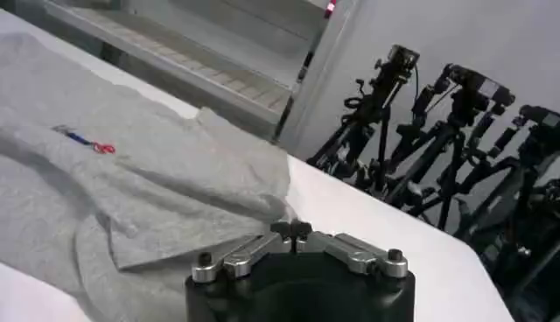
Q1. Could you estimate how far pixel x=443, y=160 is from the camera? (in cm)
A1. In camera coordinates, pixel x=443, y=160 has a depth of 127.2 cm.

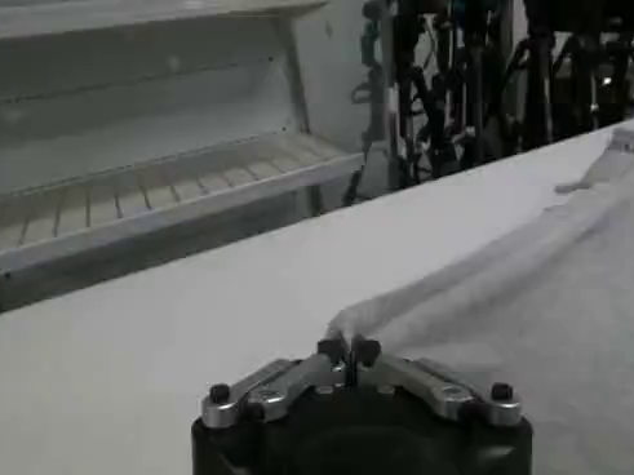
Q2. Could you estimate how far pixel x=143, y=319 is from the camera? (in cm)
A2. In camera coordinates, pixel x=143, y=319 has a depth of 40.9 cm.

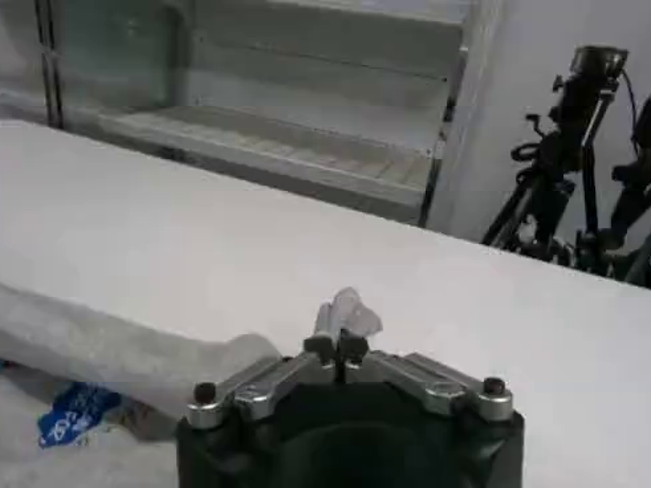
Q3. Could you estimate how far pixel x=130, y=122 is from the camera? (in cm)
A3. In camera coordinates, pixel x=130, y=122 has a depth of 119.2 cm.

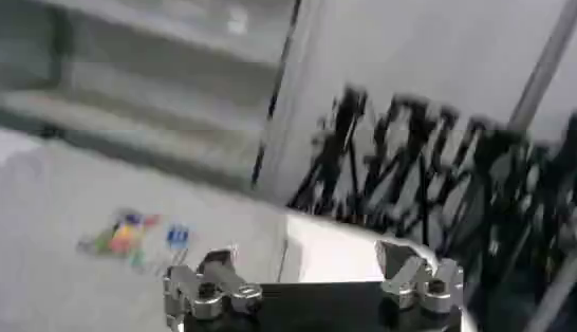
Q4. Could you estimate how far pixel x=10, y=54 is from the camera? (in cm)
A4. In camera coordinates, pixel x=10, y=54 has a depth of 125.9 cm.

